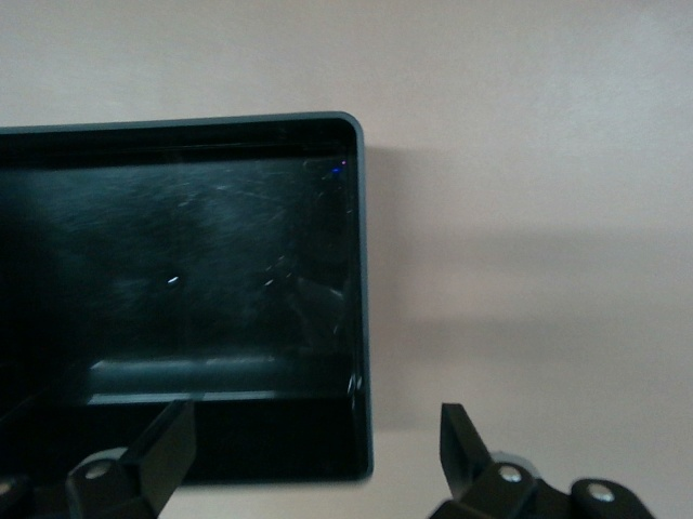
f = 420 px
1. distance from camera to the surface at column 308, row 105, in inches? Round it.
About 13 in from the camera.
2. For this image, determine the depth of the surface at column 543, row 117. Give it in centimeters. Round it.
I'd estimate 33 cm.
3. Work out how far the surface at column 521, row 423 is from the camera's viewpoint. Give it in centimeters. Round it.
38 cm or so.
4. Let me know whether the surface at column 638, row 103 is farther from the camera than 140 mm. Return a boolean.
true
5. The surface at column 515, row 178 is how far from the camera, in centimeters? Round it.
The depth is 34 cm.
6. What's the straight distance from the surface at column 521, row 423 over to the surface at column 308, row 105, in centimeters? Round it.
They're about 33 cm apart.
